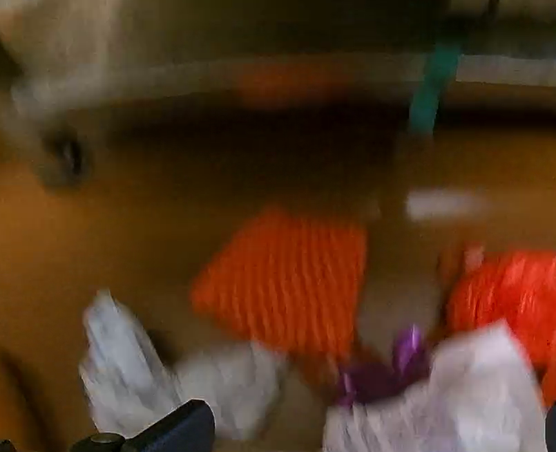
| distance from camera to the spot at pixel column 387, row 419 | 21 cm. |
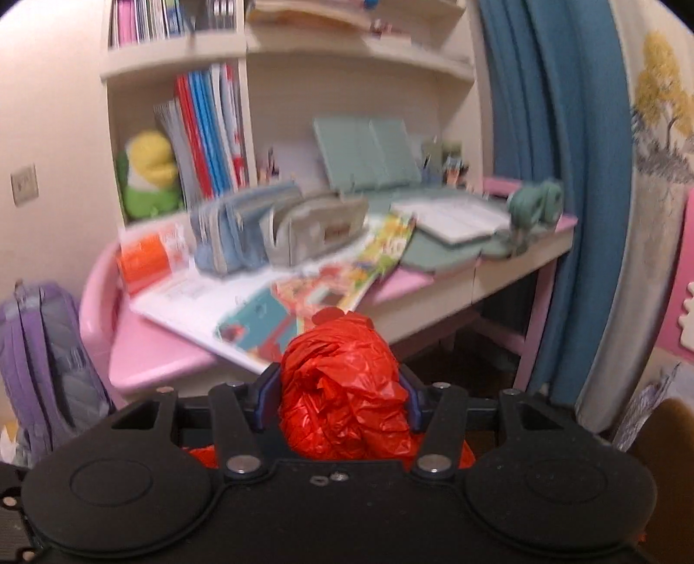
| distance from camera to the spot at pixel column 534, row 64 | 66 cm. |
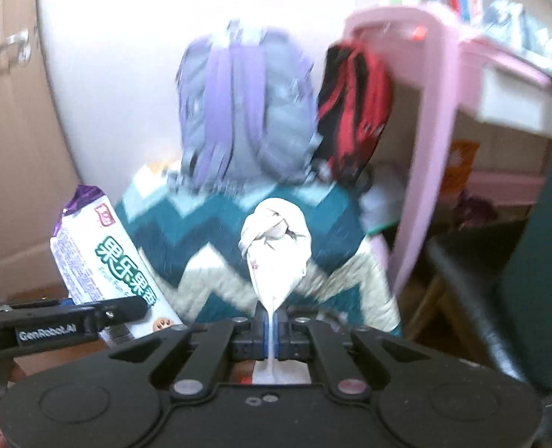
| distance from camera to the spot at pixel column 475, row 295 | 29 cm. |
